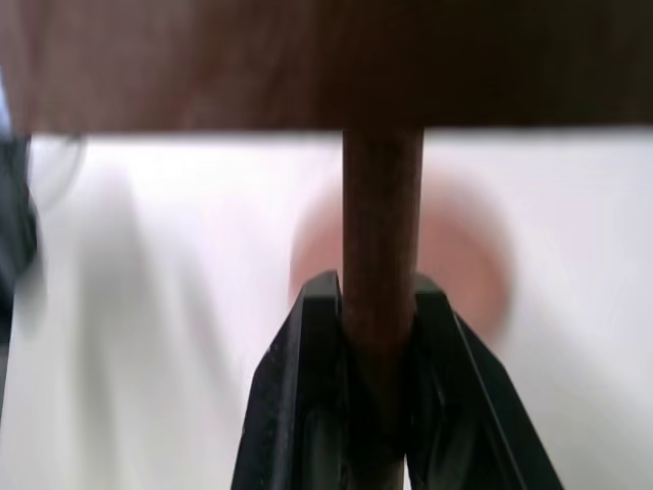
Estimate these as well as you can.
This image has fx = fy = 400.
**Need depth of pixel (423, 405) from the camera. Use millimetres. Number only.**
62

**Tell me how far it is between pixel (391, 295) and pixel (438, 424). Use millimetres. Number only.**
20

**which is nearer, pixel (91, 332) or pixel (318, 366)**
pixel (318, 366)

